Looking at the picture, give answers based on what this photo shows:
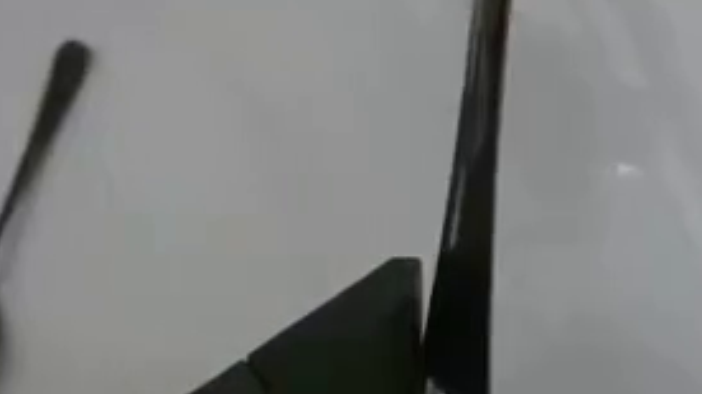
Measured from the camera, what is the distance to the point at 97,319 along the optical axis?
0.372m

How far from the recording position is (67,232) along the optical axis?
0.384 meters

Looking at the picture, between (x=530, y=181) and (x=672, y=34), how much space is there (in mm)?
87

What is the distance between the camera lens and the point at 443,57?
35.2 cm

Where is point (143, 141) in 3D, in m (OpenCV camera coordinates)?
(-0.089, -0.025, 0.383)

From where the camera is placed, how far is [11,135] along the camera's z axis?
40.2cm

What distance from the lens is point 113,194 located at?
15.02 inches

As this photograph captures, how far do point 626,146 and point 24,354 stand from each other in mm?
267

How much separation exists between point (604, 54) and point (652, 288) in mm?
99

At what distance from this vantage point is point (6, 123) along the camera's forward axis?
0.404m

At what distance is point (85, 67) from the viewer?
398 millimetres

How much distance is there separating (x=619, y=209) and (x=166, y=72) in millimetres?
210

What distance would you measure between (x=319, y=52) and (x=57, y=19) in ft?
0.427

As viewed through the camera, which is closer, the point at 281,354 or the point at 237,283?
the point at 281,354

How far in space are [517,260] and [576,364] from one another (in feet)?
0.152

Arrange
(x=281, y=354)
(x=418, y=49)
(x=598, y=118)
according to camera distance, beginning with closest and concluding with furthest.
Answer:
(x=281, y=354) → (x=598, y=118) → (x=418, y=49)

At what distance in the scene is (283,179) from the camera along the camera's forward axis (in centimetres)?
36.1

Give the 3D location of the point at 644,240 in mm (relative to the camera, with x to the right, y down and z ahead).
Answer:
(117, 18, 314)

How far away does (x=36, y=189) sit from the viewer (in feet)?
1.287

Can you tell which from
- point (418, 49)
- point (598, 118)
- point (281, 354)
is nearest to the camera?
point (281, 354)

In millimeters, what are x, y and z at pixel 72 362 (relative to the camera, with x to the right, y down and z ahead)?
(-113, 68, 371)

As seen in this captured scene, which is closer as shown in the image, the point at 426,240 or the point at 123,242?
the point at 426,240

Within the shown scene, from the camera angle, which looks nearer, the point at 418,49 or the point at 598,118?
the point at 598,118
